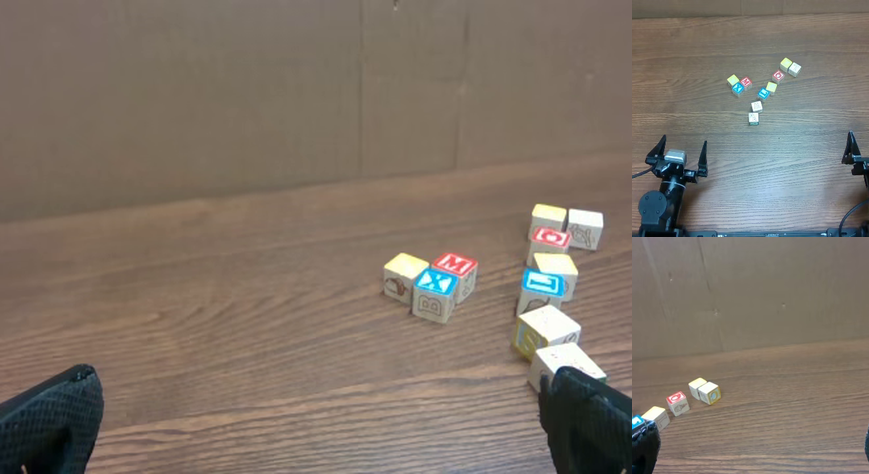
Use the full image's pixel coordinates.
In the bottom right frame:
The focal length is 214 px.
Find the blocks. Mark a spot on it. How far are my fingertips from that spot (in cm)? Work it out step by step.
Where the fingertips would meet: at (760, 433), depth ≈ 9.5 cm
Blocks: at (676, 403), depth ≈ 39.6 cm
Ahead = object depth − fingertip depth = 39.6 − 9.5 = 30.1 cm
Right of the fingertips ≈ -15.7 cm
Down from the fingertips ≈ 5.7 cm
Straight-line distance = √(ahead² + right² + down²) = √(30.1² + (-15.7)² + 5.7²) = 34.4 cm
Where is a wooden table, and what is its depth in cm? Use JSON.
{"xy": [829, 388], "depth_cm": 41.6}
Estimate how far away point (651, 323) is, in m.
0.636
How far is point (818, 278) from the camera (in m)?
0.548
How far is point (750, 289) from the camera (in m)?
0.572
